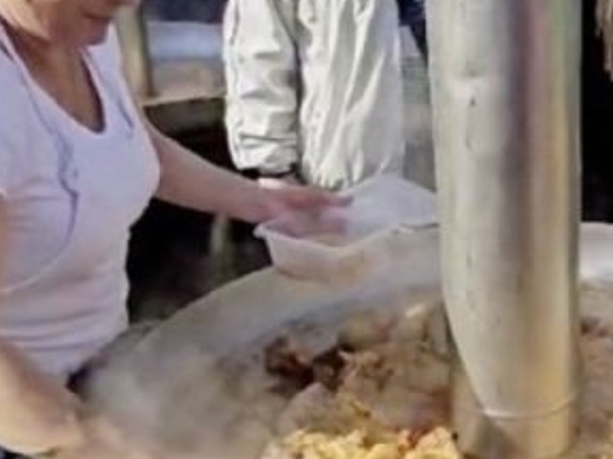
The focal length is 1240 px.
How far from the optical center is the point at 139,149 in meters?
2.29

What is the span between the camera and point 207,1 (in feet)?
19.3

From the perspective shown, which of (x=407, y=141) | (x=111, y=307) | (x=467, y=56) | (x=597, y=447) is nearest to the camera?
(x=467, y=56)

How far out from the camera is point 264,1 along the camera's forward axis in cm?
320

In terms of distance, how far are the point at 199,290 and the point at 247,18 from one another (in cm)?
141

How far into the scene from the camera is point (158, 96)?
4585 mm

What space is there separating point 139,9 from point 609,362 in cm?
289

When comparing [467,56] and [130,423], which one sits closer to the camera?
[467,56]

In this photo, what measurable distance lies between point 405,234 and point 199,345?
0.45m

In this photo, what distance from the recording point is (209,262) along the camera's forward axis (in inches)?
174

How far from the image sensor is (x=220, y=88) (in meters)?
4.66

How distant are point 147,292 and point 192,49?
1.05 meters

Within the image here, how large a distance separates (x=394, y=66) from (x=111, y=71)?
40.4 inches

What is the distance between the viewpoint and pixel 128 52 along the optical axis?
451cm

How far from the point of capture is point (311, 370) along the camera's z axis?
2.12m

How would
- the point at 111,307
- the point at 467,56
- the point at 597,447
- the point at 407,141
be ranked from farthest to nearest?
1. the point at 407,141
2. the point at 111,307
3. the point at 597,447
4. the point at 467,56

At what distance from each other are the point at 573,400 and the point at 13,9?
3.44 feet

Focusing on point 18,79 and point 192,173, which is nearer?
point 18,79

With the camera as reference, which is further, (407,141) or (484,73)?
(407,141)

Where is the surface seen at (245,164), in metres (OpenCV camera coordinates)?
(-0.15, -0.17, 3.38)

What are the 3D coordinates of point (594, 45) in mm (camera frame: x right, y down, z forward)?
(793, -512, 3349)

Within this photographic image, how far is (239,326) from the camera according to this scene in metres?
2.25

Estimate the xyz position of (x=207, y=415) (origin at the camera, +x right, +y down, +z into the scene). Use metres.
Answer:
(-0.15, 0.30, 2.06)
